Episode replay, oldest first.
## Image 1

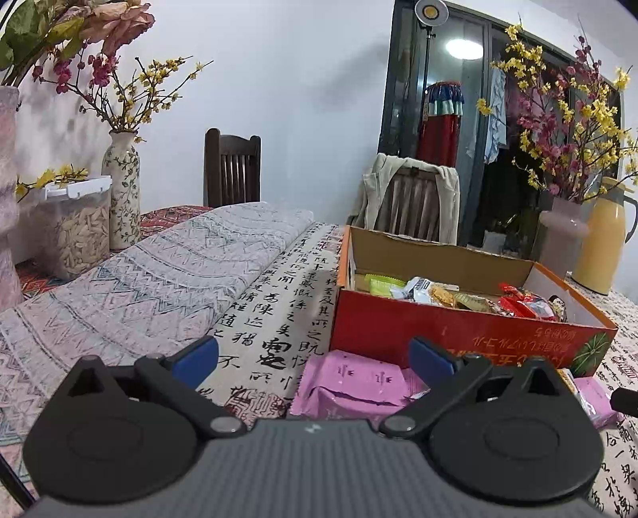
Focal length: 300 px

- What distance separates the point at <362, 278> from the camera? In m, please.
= 0.43
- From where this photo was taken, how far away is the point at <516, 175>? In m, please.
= 2.76
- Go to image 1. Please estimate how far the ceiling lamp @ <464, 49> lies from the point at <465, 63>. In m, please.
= 0.13
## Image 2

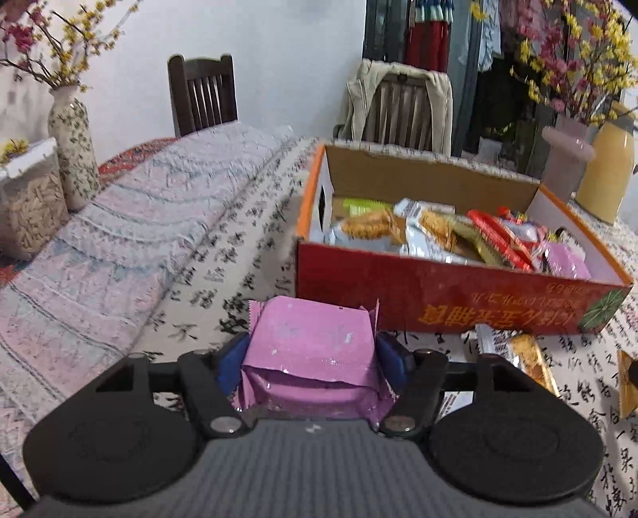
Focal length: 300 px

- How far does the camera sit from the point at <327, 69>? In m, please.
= 1.59
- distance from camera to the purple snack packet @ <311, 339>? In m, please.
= 0.13
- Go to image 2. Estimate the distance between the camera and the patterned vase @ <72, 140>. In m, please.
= 0.29
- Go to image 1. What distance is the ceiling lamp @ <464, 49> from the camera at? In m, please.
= 1.65
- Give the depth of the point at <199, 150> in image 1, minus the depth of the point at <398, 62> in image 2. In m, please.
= -0.49
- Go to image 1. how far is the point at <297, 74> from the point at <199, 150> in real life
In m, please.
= 1.20
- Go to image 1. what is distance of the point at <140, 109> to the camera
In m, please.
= 0.40
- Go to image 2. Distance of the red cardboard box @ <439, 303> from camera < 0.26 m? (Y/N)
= Y
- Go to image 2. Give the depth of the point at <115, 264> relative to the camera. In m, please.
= 0.25
